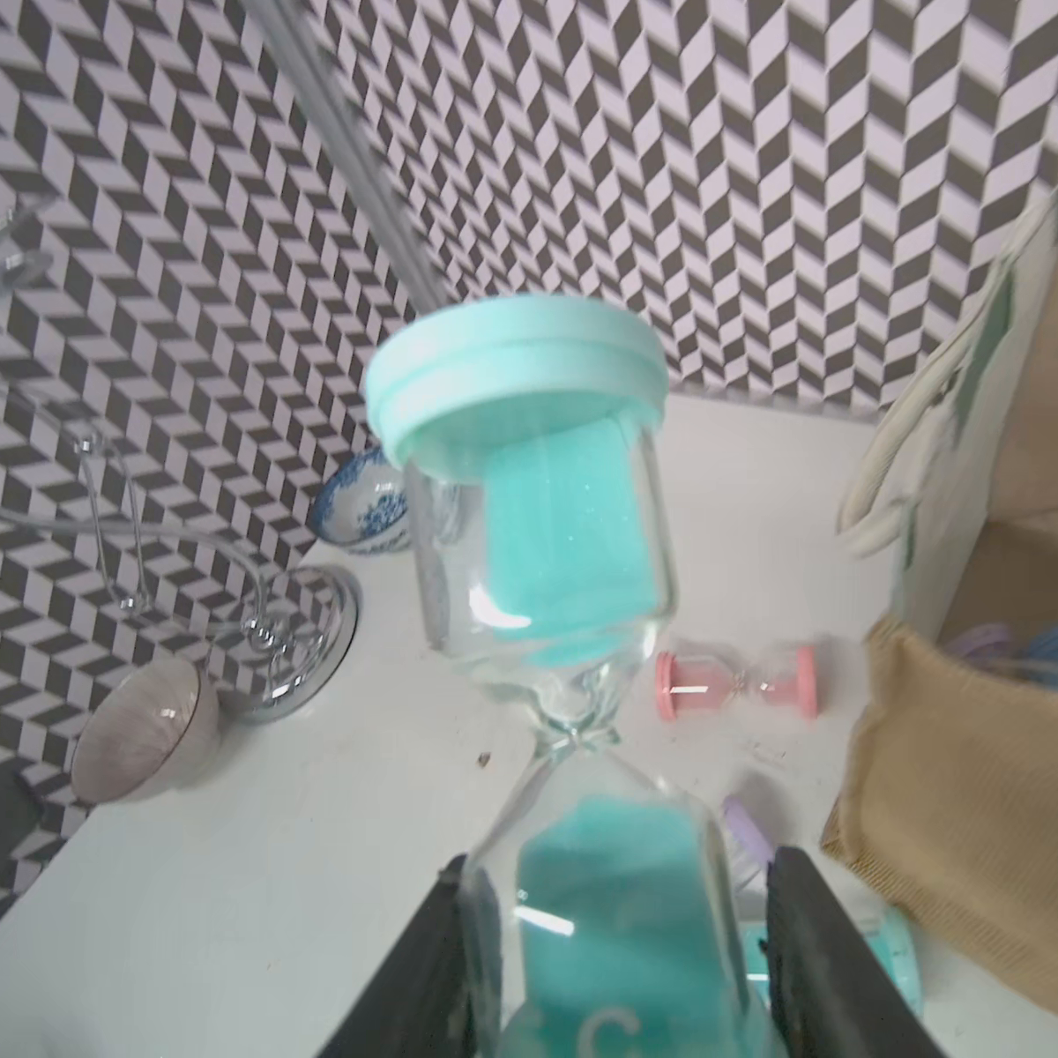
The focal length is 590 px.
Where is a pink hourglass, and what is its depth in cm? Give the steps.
Location: (699, 681)
Endpoints: (655, 683), (816, 681)
Apparent span = sqrt((816 - 655)**2 + (683 - 681)**2) = 161 px
Real span ~ 9.8 cm
Distance from the camera = focal length * real span / apparent span = 590 * 9.8 / 161 = 35.9 cm
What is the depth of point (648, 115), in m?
0.411
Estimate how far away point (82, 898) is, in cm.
44.8
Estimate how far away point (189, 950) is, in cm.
40.0
